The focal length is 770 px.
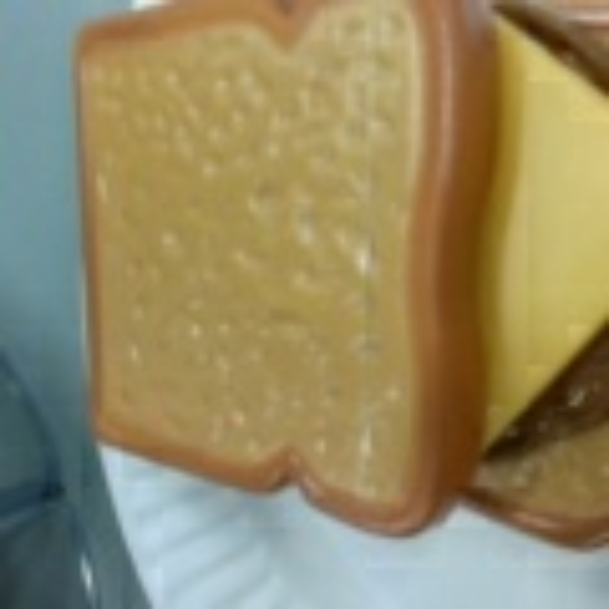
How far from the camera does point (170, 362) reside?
13.8cm

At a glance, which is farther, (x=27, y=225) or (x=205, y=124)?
(x=27, y=225)

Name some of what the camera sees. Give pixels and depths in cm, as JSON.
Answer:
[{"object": "yellow cheese", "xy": [545, 230], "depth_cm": 10.8}, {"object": "top bread slice", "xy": [261, 246], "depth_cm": 12.0}]

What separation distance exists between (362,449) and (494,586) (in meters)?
0.051

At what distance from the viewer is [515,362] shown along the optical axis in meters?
0.113

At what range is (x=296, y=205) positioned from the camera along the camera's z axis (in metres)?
0.114

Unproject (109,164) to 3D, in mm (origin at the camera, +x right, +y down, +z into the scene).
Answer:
(-33, -25, 117)

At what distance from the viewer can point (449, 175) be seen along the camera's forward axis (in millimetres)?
100

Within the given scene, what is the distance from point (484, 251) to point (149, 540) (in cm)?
10.9

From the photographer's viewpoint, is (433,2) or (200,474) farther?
(200,474)

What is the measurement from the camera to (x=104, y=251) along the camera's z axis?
143 mm

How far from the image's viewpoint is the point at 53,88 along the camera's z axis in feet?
0.675

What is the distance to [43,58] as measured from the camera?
20.5 centimetres

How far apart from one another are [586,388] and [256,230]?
0.055m

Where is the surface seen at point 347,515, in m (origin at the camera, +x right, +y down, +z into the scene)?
(0.003, 0.028, 0.117)

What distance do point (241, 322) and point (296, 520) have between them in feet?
0.230

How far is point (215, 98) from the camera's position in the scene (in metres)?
0.120

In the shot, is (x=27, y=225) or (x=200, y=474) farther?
(x=27, y=225)
